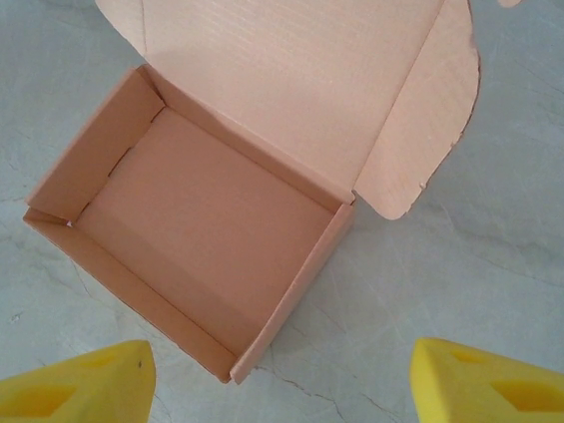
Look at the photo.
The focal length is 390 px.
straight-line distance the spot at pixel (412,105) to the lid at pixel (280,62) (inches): 2.4
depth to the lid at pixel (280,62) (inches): 6.5
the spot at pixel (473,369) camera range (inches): 2.9
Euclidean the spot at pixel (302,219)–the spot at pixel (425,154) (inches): 4.3
